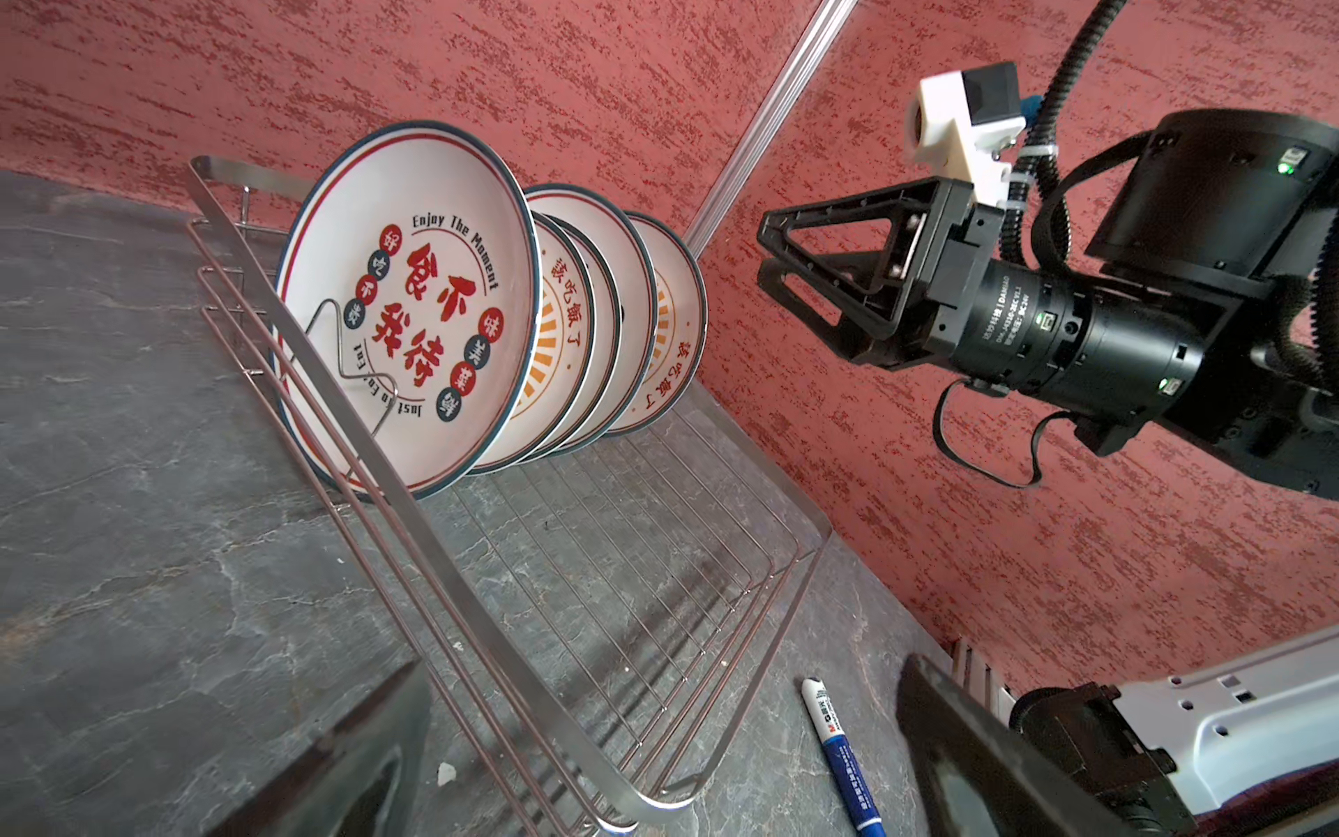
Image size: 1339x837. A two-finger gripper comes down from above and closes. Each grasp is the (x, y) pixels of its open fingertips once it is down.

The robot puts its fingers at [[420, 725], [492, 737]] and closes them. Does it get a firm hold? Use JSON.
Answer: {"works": false, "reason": "slips"}

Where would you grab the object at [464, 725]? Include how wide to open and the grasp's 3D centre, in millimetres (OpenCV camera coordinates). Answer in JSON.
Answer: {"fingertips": [[448, 775], [506, 735]], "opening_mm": 32, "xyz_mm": [-91, 156, 231]}

